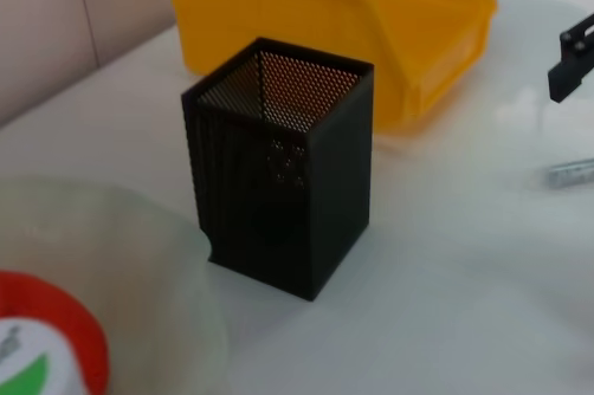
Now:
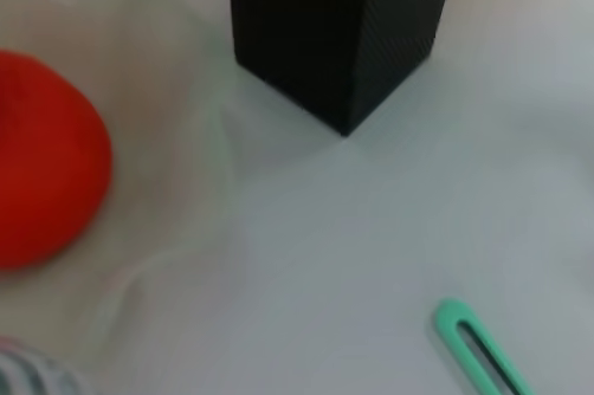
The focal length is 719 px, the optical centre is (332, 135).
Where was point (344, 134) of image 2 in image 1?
[310, 299]
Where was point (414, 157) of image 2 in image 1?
[375, 306]
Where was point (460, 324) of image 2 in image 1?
out of view
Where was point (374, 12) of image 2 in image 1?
[316, 176]
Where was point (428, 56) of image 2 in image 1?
[368, 224]
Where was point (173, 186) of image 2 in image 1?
[165, 367]
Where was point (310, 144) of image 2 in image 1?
[282, 313]
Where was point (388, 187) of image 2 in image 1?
[359, 335]
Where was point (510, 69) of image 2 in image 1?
[438, 222]
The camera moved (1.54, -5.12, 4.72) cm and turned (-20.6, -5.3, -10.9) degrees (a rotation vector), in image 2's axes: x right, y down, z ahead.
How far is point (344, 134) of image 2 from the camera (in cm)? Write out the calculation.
Match in image 1: (310, 299)
Lens distortion: small
Corrected for the turn = (310, 299) rotated by (20.6, 5.3, 10.9) degrees = (371, 38)
Parallax in y = 38 - 134 = -96 px
Pixels from centre = 38 - 135 = -97 px
Depth = (focal length * move down - pixels from centre * move ahead) / parallax = (719 * (-5.12) - (-97) * 4.72) / (-96) = (-3681.28 - (-457.84)) / (-96) = -3223.44 / (-96) = 33.6 cm
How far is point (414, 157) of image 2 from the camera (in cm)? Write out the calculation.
Match in image 1: (375, 306)
Lens distortion: small
Corrected for the turn = (375, 306) rotated by (20.6, 5.3, 10.9) degrees = (433, 57)
Parallax in y = 57 - 157 = -100 px
Pixels from centre = 57 - 135 = -78 px
Depth = (focal length * move down - pixels from centre * move ahead) / parallax = (719 * (-5.12) - (-78) * 4.72) / (-100) = (-3681.28 - (-368.16)) / (-100) = -3313.12 / (-100) = 33.1 cm
